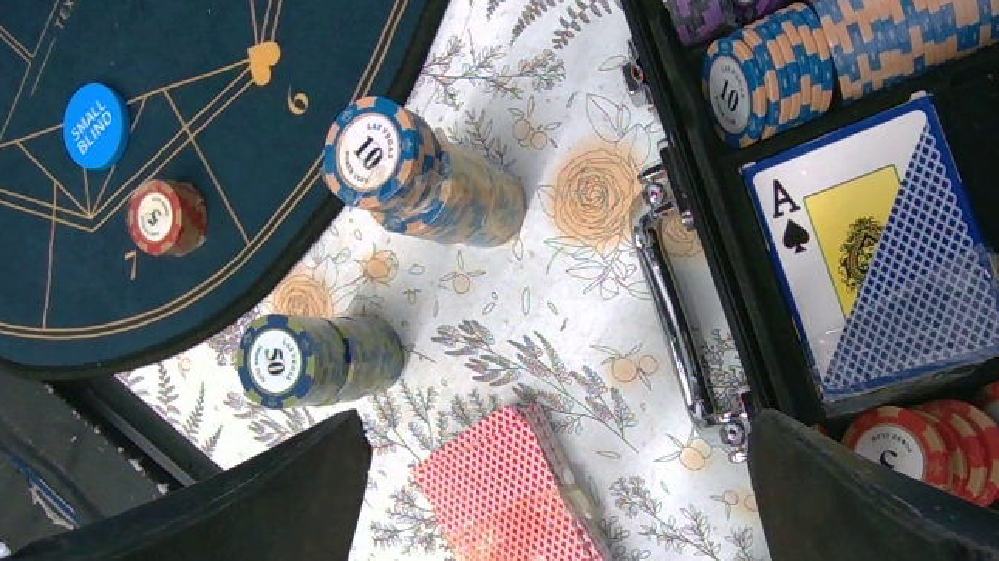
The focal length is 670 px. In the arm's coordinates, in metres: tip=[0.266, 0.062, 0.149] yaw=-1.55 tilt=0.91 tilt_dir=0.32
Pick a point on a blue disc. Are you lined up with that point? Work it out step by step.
Blue disc: pixel (96, 125)
Spot straight below the gripper: (678, 380)
Offset right in the image ≈ -0.343 m
Offset up in the image ≈ 0.144 m
Image right, in the arm's axes = (cos(yaw), sin(yaw)) = (cos(-1.55), sin(-1.55)) = (0.021, -1.000)
Image up, in the arm's axes = (-sin(yaw), cos(yaw)) = (1.000, 0.021)
Move = offset right * image right + offset up * image up = -0.343 * (0.021, -1.000) + 0.144 * (1.000, 0.021) = (0.137, 0.346) m
New position = tip + move = (0.266, 0.062) + (0.137, 0.346) = (0.403, 0.408) m
Length of the move = sqrt(0.137^2 + 0.346^2) = 0.372 m
Lined up (within 0.02 m)? 0.372 >= 0.02, so no
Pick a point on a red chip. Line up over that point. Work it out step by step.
Red chip: pixel (893, 436)
Spot straight below the gripper: (678, 380)
Offset right in the image ≈ 0.079 m
Offset up in the image ≈ -0.017 m
Image right, in the arm's axes = (cos(yaw), sin(yaw)) = (cos(-1.55), sin(-1.55)) = (0.021, -1.000)
Image up, in the arm's axes = (-sin(yaw), cos(yaw)) = (1.000, 0.021)
Move = offset right * image right + offset up * image up = 0.079 * (0.021, -1.000) + (-0.017) * (1.000, 0.021) = (-0.015, -0.079) m
New position = tip + move = (0.266, 0.062) + (-0.015, -0.079) = (0.251, -0.017) m
Length of the move = sqrt((-0.015)^2 + (-0.079)^2) = 0.080 m
Lined up to begin with (within 0.02 m)? 0.080 >= 0.02, so no
